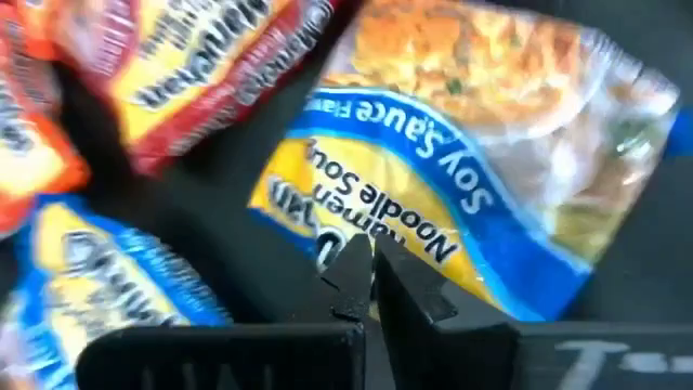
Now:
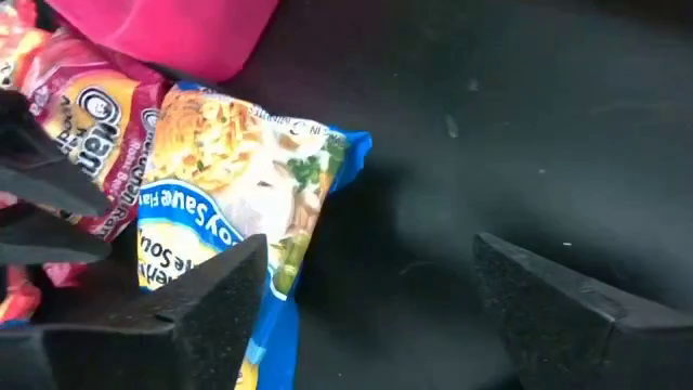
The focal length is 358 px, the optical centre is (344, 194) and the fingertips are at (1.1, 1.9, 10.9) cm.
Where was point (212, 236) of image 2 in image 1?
[443, 175]
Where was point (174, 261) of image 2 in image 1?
[361, 190]
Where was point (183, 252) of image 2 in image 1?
[379, 183]
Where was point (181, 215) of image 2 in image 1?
[391, 138]
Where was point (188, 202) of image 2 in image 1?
[413, 125]
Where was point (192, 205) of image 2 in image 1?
[417, 130]
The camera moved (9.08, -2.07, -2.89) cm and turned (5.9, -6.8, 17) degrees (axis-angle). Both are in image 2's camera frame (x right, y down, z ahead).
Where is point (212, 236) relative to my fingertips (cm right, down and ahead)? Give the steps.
Same point in image 1: (443, 175)
Lens distortion: small
Without the rotation = (443, 175) rotated by (-5.9, 6.8, -17) degrees = (484, 176)
Parallax in x = 484 - 212 = 272 px
Pixels from centre = 484 - 344 = 140 px
Depth = (focal length * move right - pixels from centre * move ahead) / parallax = (358 * 9.08 - 140 * (-2.89)) / 272 = (3250.64 - (-404.6)) / 272 = 3655.24 / 272 = 13.4 cm
Right of the camera = (x - centre x) * depth / focal length = (212 - 344) * 13.4 / 358 = -4.9 cm
Down from the camera = (y - centre y) * depth / focal length = (236 - 194) * 13.4 / 358 = 1.6 cm
From the fingertips = (right, down, depth) - fingertips = (-4.9, 1.6, 13.4) - (1.1, 1.9, 10.9) = (-6.0, -0.3, 2.5) cm
Between the fingers? no
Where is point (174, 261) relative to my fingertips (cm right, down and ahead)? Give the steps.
Same point in image 1: (361, 190)
Lens distortion: small
Without the rotation = (361, 190) rotated by (-5.9, 6.8, -17) degrees = (407, 215)
Parallax in x = 407 - 174 = 233 px
Pixels from centre = 407 - 344 = 63 px
Depth = (focal length * move right - pixels from centre * move ahead) / parallax = (358 * 9.08 - 63 * (-2.89)) / 233 = (3250.64 - (-182.07)) / 233 = 3432.71 / 233 = 14.7 cm
Right of the camera = (x - centre x) * depth / focal length = (174 - 344) * 14.7 / 358 = -7.0 cm
Down from the camera = (y - centre y) * depth / focal length = (261 - 194) * 14.7 / 358 = 2.8 cm
From the fingertips = (right, down, depth) - fingertips = (-7.0, 2.8, 14.7) - (1.1, 1.9, 10.9) = (-8.1, 0.9, 3.8) cm
Between the fingers? no
